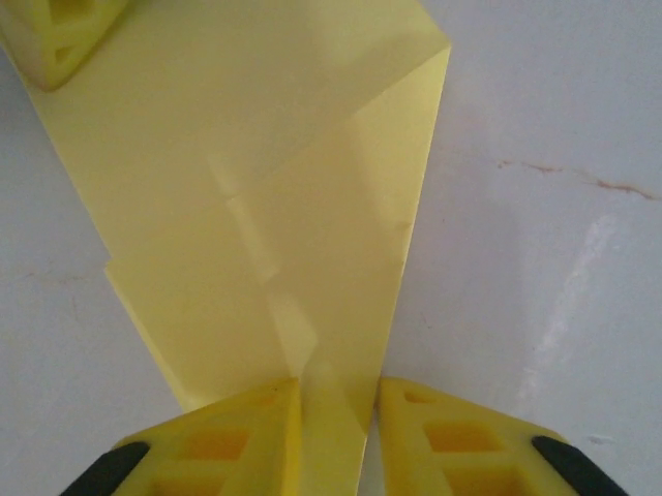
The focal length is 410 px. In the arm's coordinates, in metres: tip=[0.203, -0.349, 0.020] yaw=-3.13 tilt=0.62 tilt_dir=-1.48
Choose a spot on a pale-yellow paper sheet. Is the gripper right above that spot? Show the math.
Pale-yellow paper sheet: at (242, 140)
Spot straight below the gripper: (338, 396)
Gap right in the picture ≈ -0.024 m
Gap up in the picture ≈ 0.063 m
Picture right, in the arm's axes = (cos(yaw), sin(yaw)) = (cos(-3.13), sin(-3.13)) = (-1.000, -0.012)
Picture up, in the arm's axes = (-sin(yaw), cos(yaw)) = (0.012, -1.000)
Move = gap right × picture right + gap up × picture up = -0.024 × (-1.000, -0.012) + 0.063 × (0.012, -1.000) = (0.025, -0.063) m
Target = tip + move = (0.203, -0.349) + (0.025, -0.063) = (0.228, -0.412) m
Length of the move = √(0.025² + (-0.063)²) = 0.068 m
Lined up (within 0.02 m)? 0.068 ≥ 0.02, so no
